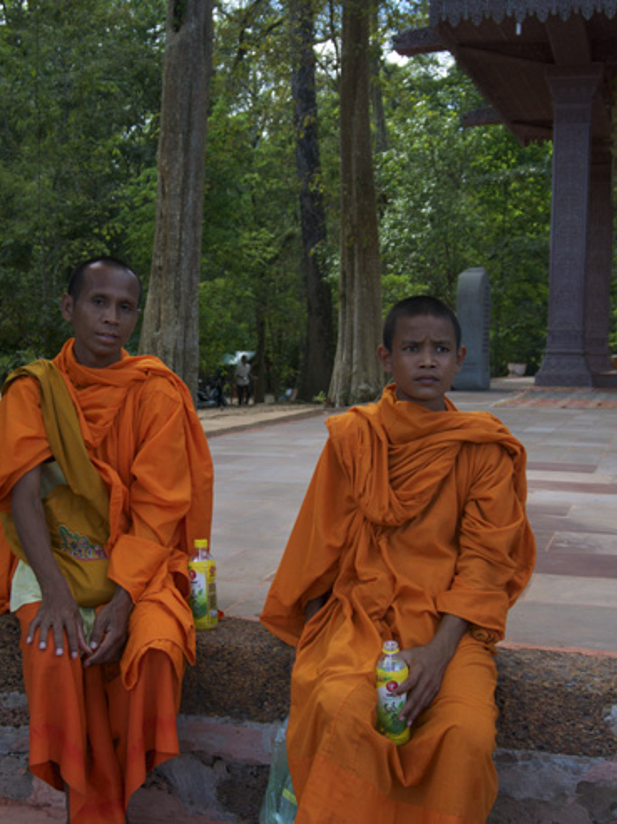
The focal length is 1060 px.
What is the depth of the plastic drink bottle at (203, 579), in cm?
309.2
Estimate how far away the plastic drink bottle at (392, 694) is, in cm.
239.8
